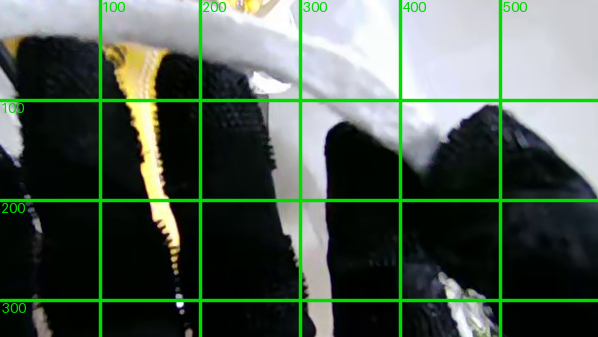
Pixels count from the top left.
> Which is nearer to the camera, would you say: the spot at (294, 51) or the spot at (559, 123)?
The spot at (294, 51)
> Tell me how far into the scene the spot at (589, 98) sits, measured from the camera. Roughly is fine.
~53 centimeters
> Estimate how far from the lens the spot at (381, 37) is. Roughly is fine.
~56 centimeters
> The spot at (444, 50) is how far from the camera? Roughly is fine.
~55 centimeters
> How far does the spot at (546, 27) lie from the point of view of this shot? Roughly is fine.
~54 centimeters
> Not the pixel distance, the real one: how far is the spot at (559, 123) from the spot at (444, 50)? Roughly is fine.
~12 centimeters
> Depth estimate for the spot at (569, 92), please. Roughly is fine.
~53 centimeters
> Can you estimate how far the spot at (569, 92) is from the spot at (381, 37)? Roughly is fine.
~17 centimeters
